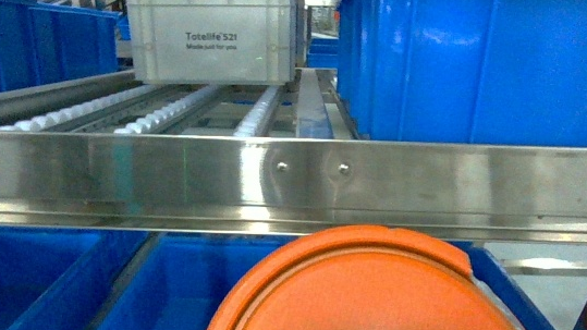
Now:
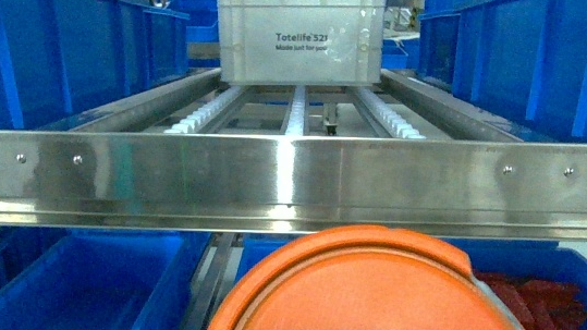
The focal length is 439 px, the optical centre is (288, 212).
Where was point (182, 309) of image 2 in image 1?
[97, 306]
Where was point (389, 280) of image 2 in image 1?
moved
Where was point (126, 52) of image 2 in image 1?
[6, 50]
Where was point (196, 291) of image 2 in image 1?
[117, 288]
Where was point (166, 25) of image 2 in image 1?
[83, 24]
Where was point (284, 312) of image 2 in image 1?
moved
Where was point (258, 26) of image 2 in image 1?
[168, 25]
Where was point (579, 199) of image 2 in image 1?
[361, 196]
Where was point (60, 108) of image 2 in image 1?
out of view
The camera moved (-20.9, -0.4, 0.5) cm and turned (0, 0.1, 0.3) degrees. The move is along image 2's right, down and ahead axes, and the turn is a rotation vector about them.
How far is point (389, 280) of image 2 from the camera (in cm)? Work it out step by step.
Match in image 1: it moved, so can't triangulate
Depth by eye: about 7.0 cm
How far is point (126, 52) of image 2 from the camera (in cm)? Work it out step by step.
Match in image 1: (6, 50)
Lens distortion: small
Without the rotation = (6, 50) rotated by (0, -0.1, -0.3) degrees = (4, 51)
Disparity in x = 4 - 126 = -122 px
Pixels from centre = 4 - 288 = -284 px
Depth = (focal length * move right - pixels from centre * move ahead) / disparity = (439 * (-20.9) - (-284) * 0.5) / (-122) = (-9175.1 - (-142)) / (-122) = -9033.1 / (-122) = 74.0 cm
